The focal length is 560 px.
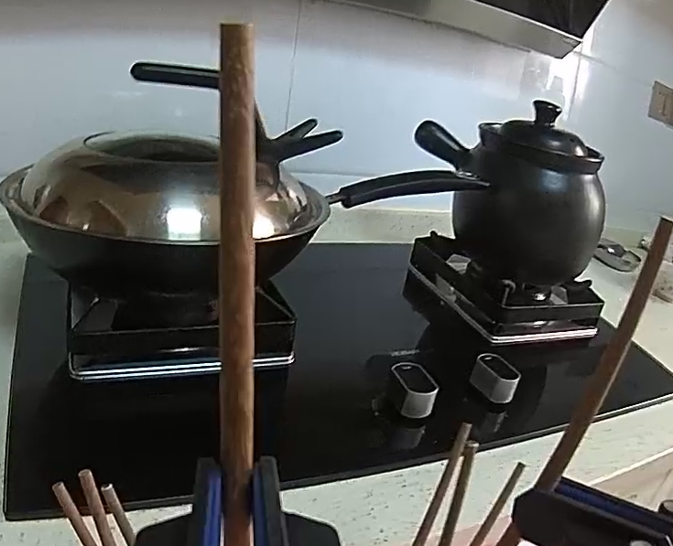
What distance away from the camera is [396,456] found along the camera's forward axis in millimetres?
449

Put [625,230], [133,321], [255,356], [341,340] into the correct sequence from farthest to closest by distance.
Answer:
[625,230], [341,340], [255,356], [133,321]

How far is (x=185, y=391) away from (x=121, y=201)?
0.585 ft

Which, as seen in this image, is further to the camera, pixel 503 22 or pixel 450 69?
pixel 450 69

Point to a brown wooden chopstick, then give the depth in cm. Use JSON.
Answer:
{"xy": [237, 305], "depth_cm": 10.8}

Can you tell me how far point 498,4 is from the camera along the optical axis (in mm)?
773

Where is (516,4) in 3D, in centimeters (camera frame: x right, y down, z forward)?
(29.3, -41.9, 77.8)

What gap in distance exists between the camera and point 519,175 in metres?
0.658

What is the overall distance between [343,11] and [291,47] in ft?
0.339

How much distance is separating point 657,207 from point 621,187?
0.200m

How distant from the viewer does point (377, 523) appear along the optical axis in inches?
15.04

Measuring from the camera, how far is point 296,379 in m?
0.526

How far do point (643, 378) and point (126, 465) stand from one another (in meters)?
0.634

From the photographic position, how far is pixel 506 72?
97.5 cm

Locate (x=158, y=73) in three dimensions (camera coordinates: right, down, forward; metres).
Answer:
(-0.154, -0.185, 0.473)

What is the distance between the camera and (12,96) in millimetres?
654

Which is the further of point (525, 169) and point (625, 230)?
point (625, 230)

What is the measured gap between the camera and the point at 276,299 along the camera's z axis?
558 mm
